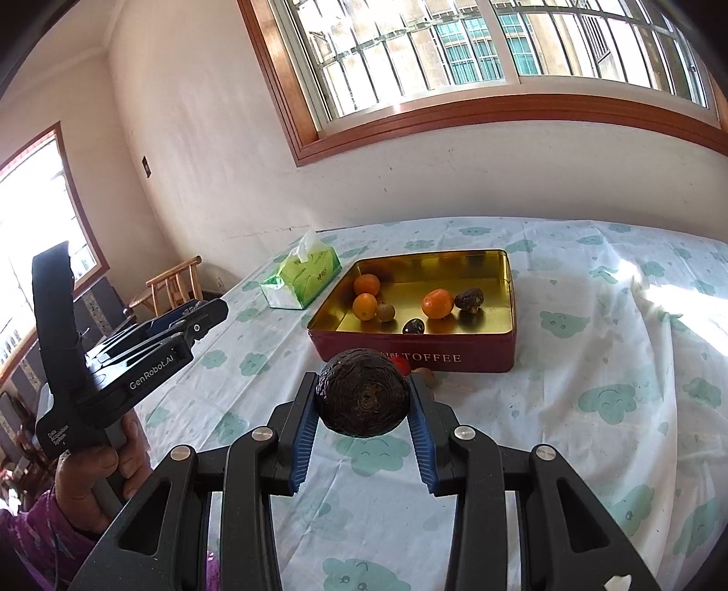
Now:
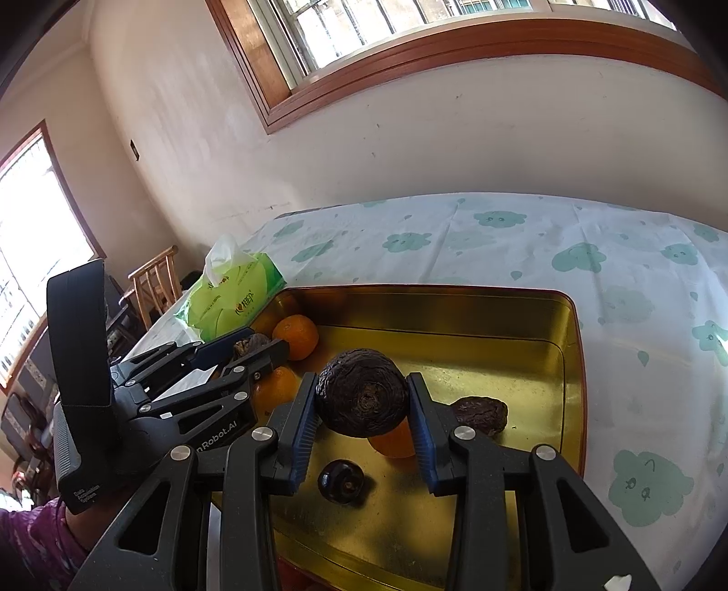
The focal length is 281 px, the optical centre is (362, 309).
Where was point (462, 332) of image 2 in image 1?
[457, 277]
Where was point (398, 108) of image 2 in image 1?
[407, 156]
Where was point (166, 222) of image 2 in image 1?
[170, 239]
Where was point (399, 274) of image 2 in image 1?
hidden
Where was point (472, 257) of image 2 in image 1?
hidden
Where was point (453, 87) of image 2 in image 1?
[446, 143]
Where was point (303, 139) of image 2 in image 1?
[328, 173]
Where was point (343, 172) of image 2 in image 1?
[360, 202]
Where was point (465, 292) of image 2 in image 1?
[458, 254]
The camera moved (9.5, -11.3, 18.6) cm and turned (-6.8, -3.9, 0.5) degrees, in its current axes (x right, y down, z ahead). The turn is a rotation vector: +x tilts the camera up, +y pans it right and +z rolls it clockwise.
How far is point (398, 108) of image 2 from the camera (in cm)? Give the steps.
Same point in image 1: (407, 156)
Lens distortion: too large to triangulate
Estimated depth: about 44.8 cm
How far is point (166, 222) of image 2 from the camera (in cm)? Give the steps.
Same point in image 1: (170, 239)
Lens distortion: too large to triangulate
Estimated depth: about 205.7 cm
